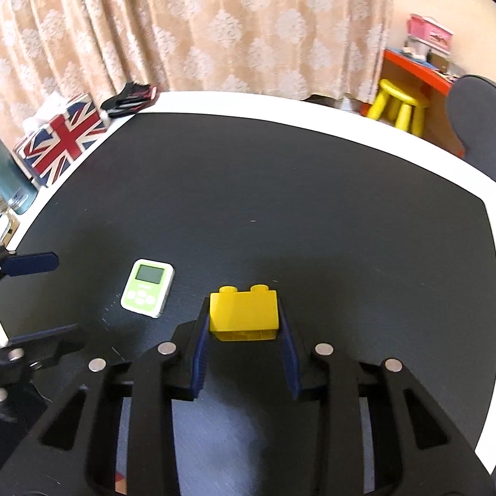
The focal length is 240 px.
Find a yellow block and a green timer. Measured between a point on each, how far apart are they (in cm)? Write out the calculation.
Yellow block: pixel (239, 316), depth ≈ 10.3 cm
Green timer: pixel (148, 283), depth ≈ 18.5 cm
Offset across the image ≈ 7.8 cm
Depth offset = 18.5 − 10.3 = 8.2 cm
Distance = √(offset across the image² + depth offset²) = √(7.8² + 8.2²) = 11.3 cm
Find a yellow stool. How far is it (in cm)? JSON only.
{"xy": [405, 97], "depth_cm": 75.8}
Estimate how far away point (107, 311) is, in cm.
18.1
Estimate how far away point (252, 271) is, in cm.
19.1
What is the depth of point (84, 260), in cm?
21.3
